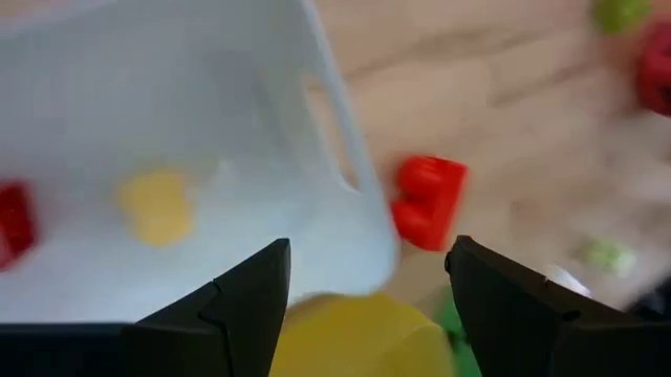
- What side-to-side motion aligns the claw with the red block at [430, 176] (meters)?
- right by 0.050 m
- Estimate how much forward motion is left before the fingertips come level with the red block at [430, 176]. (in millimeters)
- about 117 mm
